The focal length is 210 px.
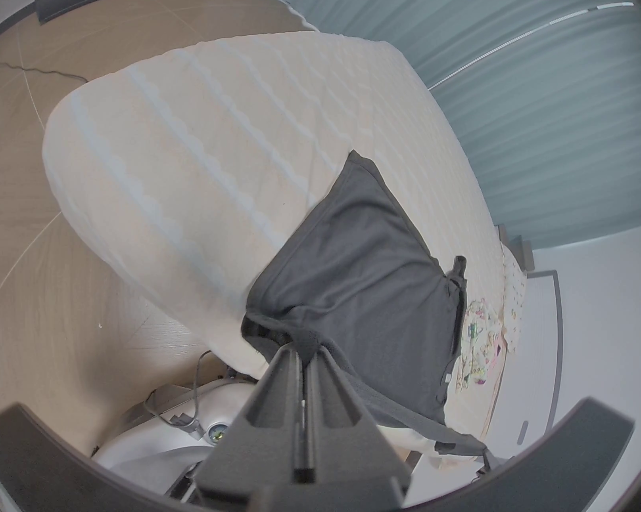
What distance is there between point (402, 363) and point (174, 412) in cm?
43.5

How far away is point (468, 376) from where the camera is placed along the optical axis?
516 millimetres

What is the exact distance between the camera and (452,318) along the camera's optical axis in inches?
19.92

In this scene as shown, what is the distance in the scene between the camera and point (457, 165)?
33.05 inches

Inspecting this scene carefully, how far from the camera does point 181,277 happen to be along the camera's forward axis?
0.550ft

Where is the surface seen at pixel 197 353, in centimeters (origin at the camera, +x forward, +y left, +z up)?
(51.2, 35.3, -29.1)

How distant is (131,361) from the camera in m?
0.390

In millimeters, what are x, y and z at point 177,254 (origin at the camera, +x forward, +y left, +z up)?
(165, 132, 0)

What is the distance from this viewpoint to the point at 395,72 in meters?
0.622

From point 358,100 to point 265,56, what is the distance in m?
0.228

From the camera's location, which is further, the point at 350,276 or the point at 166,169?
the point at 350,276

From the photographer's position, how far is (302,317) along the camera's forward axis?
0.226 meters

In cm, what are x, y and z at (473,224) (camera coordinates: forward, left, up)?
(79.7, -67.7, 12.7)

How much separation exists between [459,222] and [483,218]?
0.590 m

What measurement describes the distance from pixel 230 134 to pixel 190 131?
47 millimetres

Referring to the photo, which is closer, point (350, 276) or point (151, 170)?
point (151, 170)

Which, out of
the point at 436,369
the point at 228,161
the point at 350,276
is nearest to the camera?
the point at 228,161

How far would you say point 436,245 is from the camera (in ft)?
1.602

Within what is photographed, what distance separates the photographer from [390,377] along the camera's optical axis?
31.7 cm

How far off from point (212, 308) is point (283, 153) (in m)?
0.206

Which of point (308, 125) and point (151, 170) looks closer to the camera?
point (151, 170)

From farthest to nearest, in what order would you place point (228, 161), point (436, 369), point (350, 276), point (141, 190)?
point (436, 369) > point (350, 276) > point (228, 161) > point (141, 190)

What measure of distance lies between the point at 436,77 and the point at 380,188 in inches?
57.56
